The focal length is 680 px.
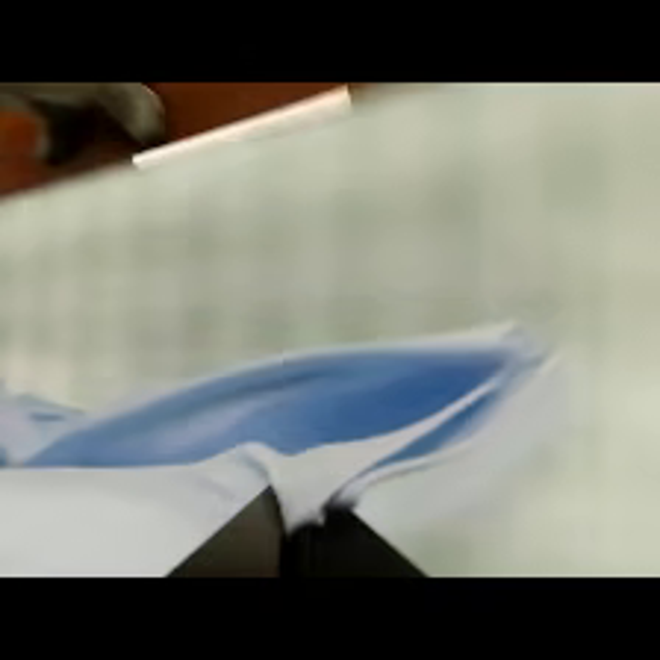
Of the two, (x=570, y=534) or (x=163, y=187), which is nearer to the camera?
(x=570, y=534)

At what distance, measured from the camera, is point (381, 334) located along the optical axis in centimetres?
48.5

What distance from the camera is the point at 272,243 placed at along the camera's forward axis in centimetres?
54.8

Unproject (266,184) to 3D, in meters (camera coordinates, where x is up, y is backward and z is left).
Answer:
(0.151, -0.560, 0.017)

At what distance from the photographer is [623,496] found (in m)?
0.395

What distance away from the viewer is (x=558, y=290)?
415 mm

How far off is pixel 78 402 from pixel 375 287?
339mm

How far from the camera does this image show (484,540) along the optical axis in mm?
437

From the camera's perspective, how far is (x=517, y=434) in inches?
16.79

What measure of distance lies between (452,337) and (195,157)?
302 millimetres

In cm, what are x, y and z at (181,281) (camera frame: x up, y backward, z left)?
(7.7, -60.8, 9.5)

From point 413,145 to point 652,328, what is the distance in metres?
0.199

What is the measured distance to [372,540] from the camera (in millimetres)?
150

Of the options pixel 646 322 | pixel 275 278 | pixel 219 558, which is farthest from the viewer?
pixel 275 278

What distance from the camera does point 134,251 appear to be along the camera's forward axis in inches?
25.57

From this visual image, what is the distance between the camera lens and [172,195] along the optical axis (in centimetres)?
62.6

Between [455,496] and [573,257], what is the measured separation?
168 mm

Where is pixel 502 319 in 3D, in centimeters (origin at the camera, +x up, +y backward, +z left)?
(3.0, -43.5, -13.9)

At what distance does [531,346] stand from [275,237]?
224 mm

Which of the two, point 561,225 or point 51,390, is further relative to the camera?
point 51,390

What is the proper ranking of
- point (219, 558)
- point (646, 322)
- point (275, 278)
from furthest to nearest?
point (275, 278) > point (646, 322) > point (219, 558)

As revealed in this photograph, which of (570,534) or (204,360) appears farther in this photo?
(204,360)

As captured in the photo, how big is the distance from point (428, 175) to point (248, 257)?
0.547ft
